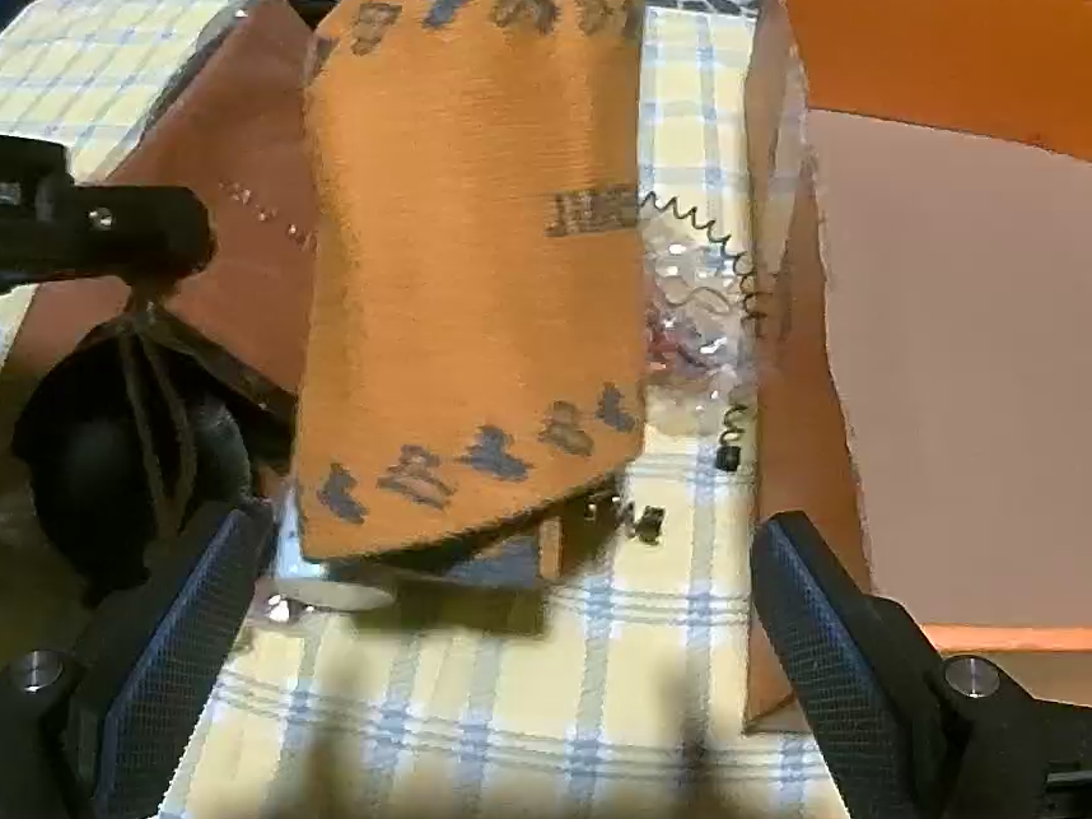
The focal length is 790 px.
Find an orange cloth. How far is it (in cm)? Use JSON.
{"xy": [470, 97], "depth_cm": 15.9}
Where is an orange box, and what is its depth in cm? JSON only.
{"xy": [1085, 396], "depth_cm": 24.1}
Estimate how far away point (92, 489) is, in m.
0.191
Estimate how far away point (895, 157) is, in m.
0.328
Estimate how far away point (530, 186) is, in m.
0.162
